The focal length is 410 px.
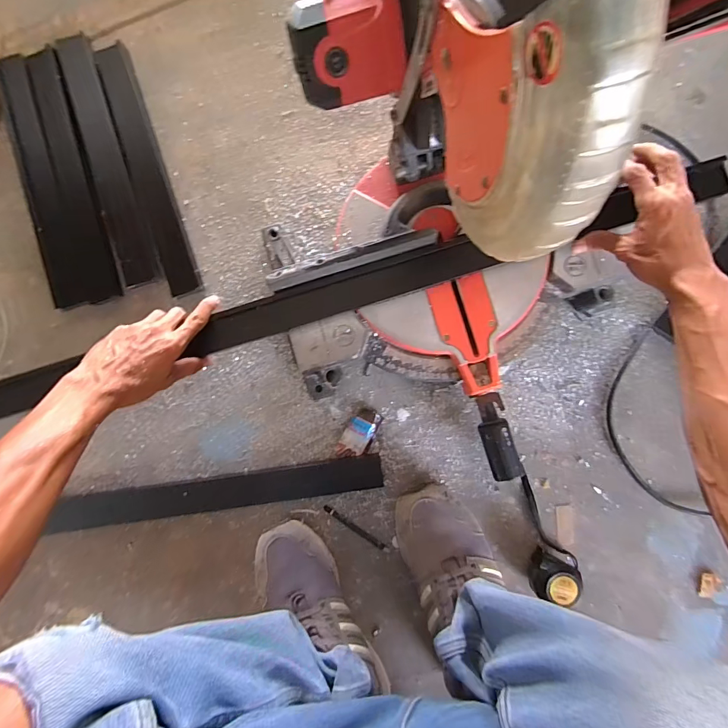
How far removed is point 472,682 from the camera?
39.4 cm

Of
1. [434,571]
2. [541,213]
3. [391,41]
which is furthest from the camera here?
[434,571]

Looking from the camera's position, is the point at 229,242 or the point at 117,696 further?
the point at 229,242

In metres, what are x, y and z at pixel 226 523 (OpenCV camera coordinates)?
(-0.196, 0.227, 0.582)

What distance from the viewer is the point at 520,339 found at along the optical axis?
0.532 meters

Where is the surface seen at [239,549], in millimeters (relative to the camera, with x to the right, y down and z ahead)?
(-176, 261, 577)

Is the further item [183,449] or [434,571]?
[183,449]

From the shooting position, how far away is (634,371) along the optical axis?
1.898 feet

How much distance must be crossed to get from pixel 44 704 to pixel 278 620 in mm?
258

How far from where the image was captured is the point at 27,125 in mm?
570

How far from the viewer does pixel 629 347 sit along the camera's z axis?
0.577m

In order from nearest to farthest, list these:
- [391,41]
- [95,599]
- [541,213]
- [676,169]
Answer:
[541,213] → [391,41] → [676,169] → [95,599]

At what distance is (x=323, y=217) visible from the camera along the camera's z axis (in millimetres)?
588

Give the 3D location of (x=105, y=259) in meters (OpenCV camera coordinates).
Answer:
(-0.368, -0.150, 0.568)

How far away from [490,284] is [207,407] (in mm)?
422

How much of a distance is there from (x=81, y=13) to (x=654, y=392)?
3.286 feet

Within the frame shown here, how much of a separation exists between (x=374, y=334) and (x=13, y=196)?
1.846 feet

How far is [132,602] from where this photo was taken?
1.865 feet

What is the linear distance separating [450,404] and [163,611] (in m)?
0.497

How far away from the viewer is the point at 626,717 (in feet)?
0.628

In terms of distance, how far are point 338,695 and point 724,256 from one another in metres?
0.720

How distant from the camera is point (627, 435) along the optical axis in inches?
23.01
